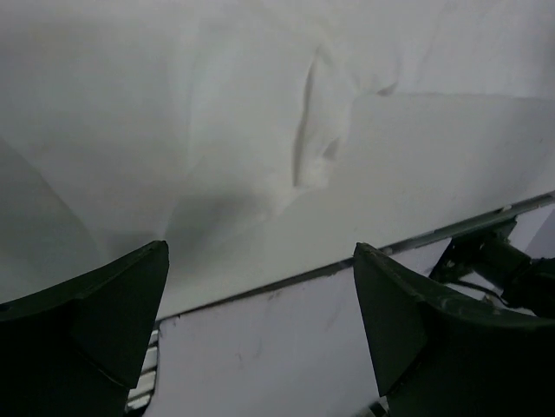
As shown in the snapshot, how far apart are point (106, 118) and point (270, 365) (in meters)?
0.303

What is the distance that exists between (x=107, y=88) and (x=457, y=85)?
25.9 cm

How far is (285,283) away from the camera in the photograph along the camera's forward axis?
290mm

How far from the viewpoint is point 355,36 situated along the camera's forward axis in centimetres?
19.1

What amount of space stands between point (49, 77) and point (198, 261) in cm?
13.1

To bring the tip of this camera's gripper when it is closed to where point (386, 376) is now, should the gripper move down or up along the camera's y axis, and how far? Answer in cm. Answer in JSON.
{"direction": "down", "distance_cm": 3.5}

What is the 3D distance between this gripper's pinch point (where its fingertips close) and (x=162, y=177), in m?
0.066

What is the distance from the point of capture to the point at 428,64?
9.37 inches

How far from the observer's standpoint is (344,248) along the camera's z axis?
12.45 inches

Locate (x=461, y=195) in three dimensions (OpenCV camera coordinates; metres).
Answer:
(0.224, -0.019, 0.397)

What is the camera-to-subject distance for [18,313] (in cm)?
7.2

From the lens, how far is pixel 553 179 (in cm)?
57.8

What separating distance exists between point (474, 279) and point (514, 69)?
35.8 cm

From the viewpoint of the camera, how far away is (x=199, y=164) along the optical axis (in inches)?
7.19

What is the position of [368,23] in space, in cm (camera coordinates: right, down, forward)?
(5.5, -10.6, 19.0)

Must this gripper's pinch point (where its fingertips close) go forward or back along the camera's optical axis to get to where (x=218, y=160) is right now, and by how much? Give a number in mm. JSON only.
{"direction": "forward", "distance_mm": 38}

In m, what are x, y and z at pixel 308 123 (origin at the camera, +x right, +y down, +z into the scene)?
(0.023, -0.054, 0.209)

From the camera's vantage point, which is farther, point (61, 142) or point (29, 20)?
point (61, 142)

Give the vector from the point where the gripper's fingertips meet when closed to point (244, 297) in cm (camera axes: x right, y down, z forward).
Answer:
(-1.5, 5.1, 11.9)

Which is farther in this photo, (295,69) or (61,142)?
(295,69)

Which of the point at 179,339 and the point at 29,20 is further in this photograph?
the point at 179,339

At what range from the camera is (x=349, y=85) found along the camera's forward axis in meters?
0.209

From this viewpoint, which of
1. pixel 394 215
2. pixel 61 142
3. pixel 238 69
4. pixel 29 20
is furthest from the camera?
pixel 394 215

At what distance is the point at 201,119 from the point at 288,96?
52mm

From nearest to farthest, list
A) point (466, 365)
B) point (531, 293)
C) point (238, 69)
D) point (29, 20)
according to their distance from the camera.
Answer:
point (466, 365), point (29, 20), point (238, 69), point (531, 293)

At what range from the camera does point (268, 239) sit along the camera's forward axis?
0.248 m

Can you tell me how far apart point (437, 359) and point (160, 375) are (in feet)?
0.805
